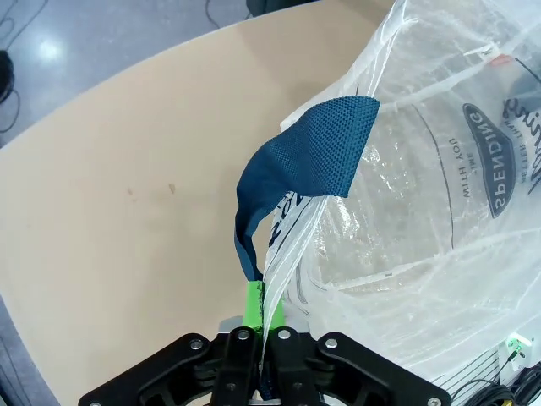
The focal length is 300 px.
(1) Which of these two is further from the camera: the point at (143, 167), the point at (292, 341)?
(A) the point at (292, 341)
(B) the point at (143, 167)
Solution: (B)
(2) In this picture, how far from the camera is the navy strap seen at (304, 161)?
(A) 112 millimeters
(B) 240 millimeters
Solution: (A)
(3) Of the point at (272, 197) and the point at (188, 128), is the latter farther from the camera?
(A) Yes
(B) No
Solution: (A)
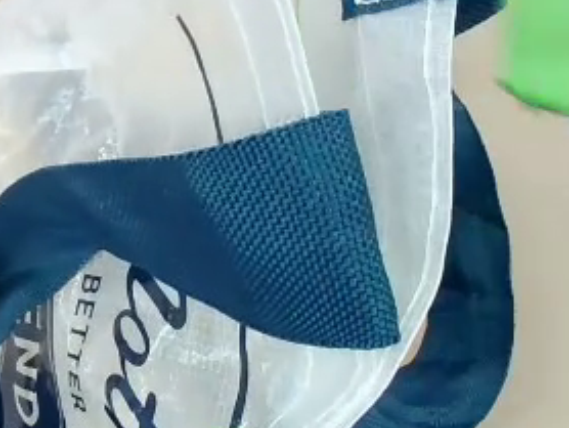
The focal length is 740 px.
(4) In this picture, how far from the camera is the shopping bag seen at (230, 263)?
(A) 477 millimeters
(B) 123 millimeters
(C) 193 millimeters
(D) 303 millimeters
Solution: (B)
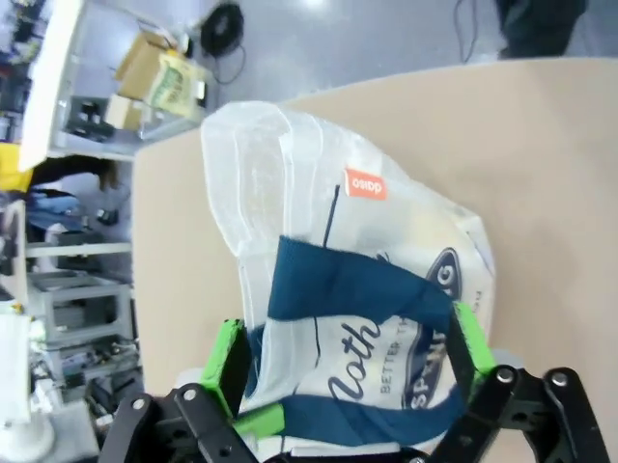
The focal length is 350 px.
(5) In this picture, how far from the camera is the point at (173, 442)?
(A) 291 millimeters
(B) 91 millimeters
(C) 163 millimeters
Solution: (B)
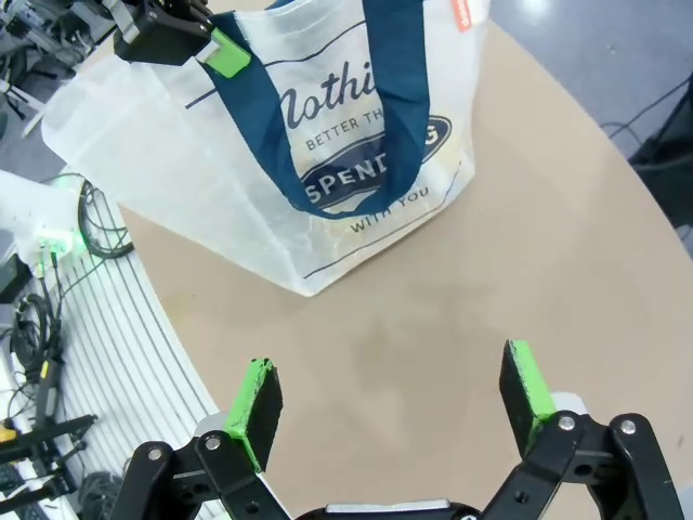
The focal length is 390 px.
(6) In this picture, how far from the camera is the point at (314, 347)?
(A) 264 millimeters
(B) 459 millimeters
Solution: (B)
